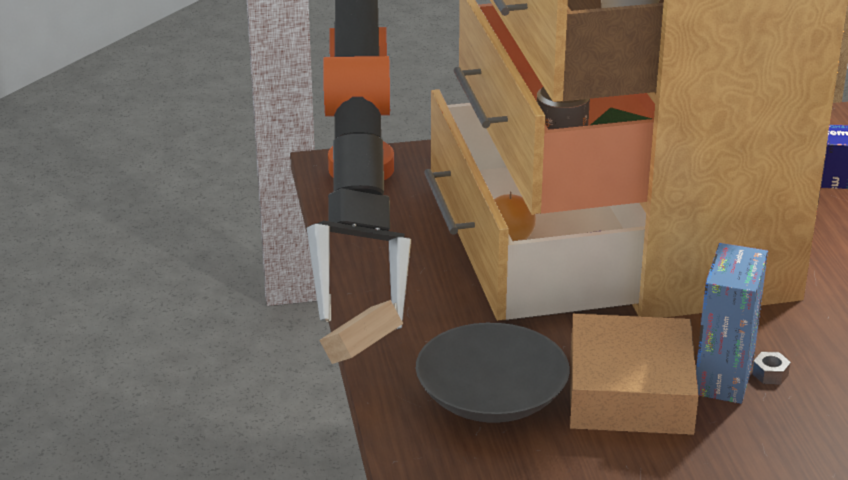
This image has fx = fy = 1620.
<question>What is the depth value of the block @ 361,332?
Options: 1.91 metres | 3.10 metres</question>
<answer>1.91 metres</answer>
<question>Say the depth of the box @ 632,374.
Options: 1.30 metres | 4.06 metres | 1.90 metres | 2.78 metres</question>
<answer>1.90 metres</answer>
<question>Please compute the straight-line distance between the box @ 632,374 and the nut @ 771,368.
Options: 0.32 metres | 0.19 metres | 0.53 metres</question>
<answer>0.19 metres</answer>
